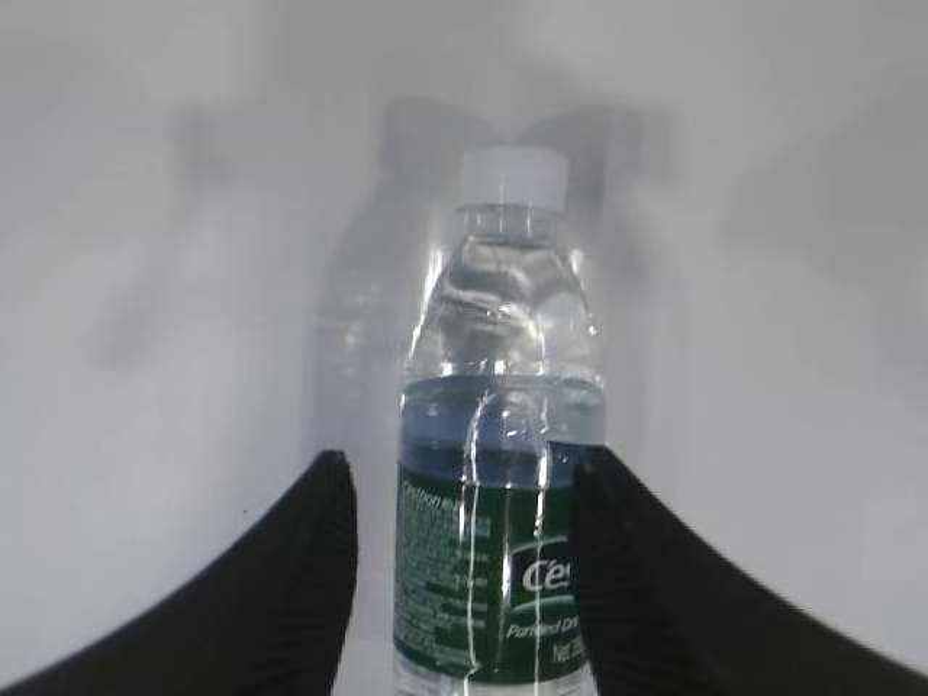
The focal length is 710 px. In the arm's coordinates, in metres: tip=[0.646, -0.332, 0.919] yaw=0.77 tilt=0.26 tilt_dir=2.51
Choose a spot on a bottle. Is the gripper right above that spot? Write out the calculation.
Bottle: pixel (503, 405)
Spot straight below the gripper: (468, 366)
Error right in the picture ≈ 0.010 m
Error up in the picture ≈ -0.010 m
Picture right, in the arm's axes = (cos(yaw), sin(yaw)) = (cos(0.77), sin(0.77)) = (0.718, 0.696)
Picture up, in the arm's axes = (-sin(yaw), cos(yaw)) = (-0.696, 0.718)
Move = error right × picture right + error up × picture up = 0.010 × (0.718, 0.696) + (-0.010) × (-0.696, 0.718) = (0.014, 0.000) m
New position = tip + move = (0.646, -0.332) + (0.014, 0.000) = (0.660, -0.332) m
Distance to move = √(0.014² + 0.000²) = 0.014 m
Lined up (within 0.02 m)? 0.014 < 0.02, so yes
